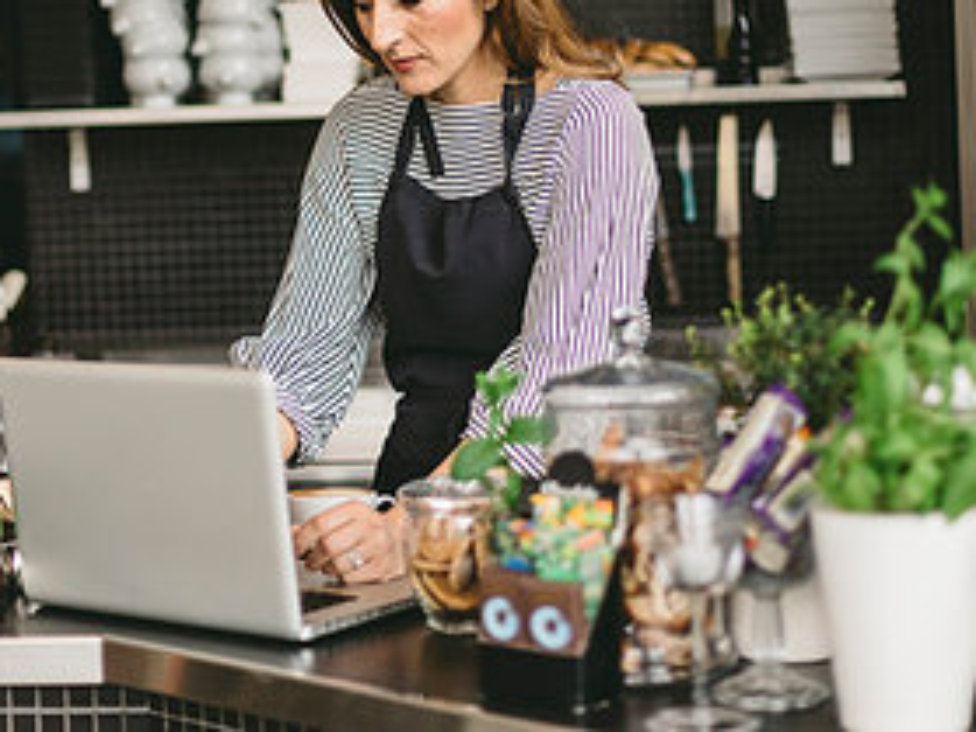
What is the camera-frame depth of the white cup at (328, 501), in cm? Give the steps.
Edges: (290, 519), (373, 493)
Real size across the view: about 9.8 cm
Size in the image = sqrt((373 - 290)^2 + (519 - 493)^2) = 87 px
Focal length: about 1970 px
Depth = focal length * real size / size in the image = 1970 * 9.8 / 87 = 221.9 cm
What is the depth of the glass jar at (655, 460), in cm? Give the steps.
Edges: (629, 308), (629, 684)
Real size across the view: about 32.4 cm
Size in the image = 684 - 308 = 376 px
Depth = focal length * real size / size in the image = 1970 * 32.4 / 376 = 169.8 cm
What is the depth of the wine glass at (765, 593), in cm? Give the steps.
Edges: (772, 528), (772, 716)
Real size across the view: about 15.6 cm
Size in the image = 716 - 528 = 188 px
Depth = focal length * real size / size in the image = 1970 * 15.6 / 188 = 163.5 cm
